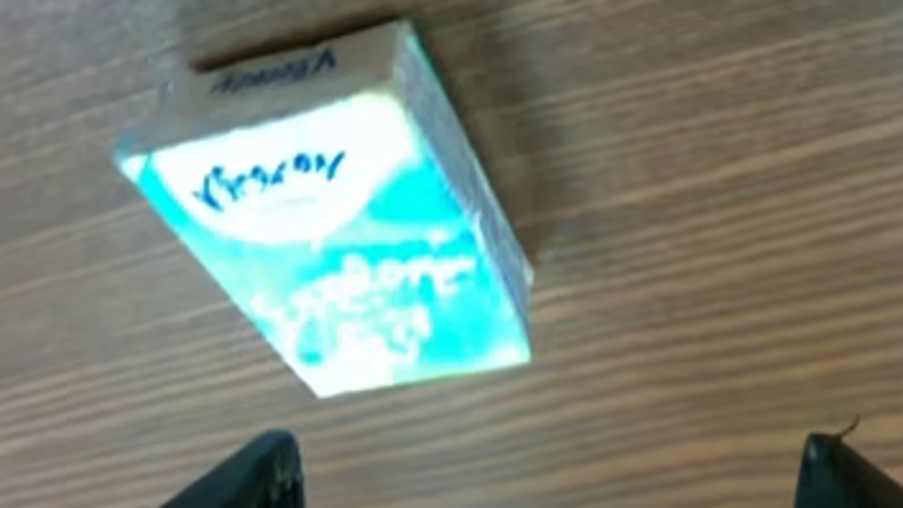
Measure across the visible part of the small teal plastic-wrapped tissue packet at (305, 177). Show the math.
Physical size ≈ 7.0 cm
Endpoints: (249, 62), (405, 381)
Size in pixels = √((405 − 249)² + (381 − 62)²) = 355 px
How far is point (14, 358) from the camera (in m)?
0.224
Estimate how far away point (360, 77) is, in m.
0.135
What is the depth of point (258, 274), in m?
0.152
